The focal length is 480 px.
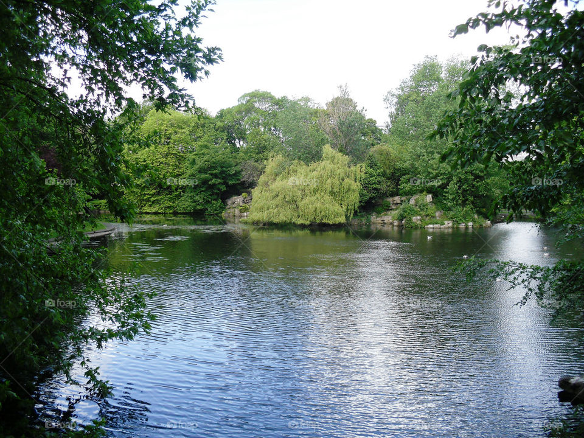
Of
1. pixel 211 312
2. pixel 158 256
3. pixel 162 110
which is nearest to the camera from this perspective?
pixel 162 110

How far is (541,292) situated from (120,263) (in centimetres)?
1490

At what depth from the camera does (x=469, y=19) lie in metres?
4.17

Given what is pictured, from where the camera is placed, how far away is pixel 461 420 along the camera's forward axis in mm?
6914

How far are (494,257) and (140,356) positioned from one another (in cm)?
1651

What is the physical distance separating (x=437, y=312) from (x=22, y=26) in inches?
437

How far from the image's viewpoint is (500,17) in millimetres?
4109

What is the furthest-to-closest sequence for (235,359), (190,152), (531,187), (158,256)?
(190,152) > (158,256) > (235,359) > (531,187)

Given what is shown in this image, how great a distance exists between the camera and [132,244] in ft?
79.5

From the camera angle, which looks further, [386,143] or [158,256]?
[386,143]

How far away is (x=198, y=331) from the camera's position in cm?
1082

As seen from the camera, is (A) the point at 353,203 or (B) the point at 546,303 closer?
(B) the point at 546,303

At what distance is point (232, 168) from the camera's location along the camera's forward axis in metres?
47.7

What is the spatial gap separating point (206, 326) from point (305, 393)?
13.3 ft

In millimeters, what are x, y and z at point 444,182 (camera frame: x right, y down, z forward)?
(12856, -3054, 40656)

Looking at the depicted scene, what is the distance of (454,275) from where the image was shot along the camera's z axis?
17.4 metres

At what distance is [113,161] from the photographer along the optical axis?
4652mm

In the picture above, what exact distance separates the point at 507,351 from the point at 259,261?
12.1m

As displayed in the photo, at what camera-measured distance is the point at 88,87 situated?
5.54 metres

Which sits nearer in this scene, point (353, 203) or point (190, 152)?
point (353, 203)

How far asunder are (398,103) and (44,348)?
2305 inches

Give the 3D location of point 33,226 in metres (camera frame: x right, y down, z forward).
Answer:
(-2.79, 0.08, 5.21)

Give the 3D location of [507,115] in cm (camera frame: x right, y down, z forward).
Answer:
(182, -87, 406)
